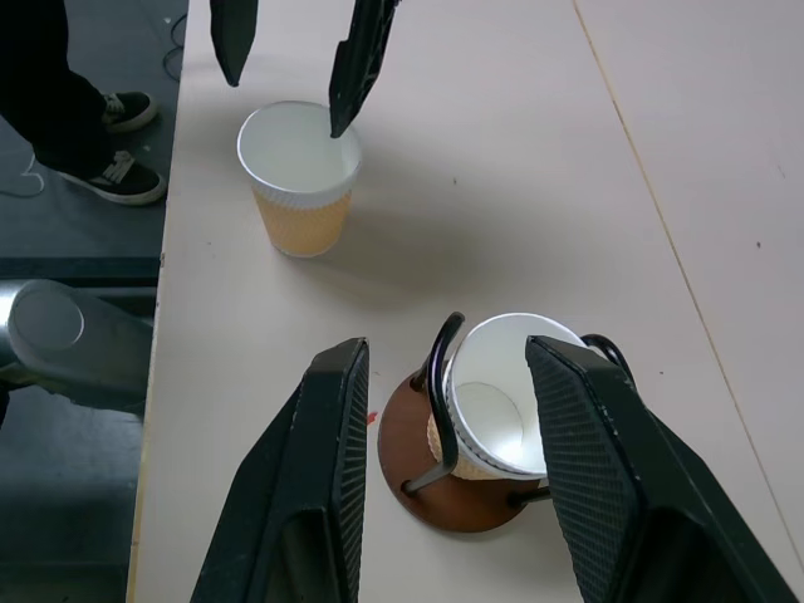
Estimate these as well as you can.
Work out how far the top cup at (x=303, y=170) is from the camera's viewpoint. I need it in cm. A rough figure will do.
35 centimetres

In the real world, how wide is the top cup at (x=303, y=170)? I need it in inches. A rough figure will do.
3 inches

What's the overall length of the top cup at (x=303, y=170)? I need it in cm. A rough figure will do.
10 centimetres

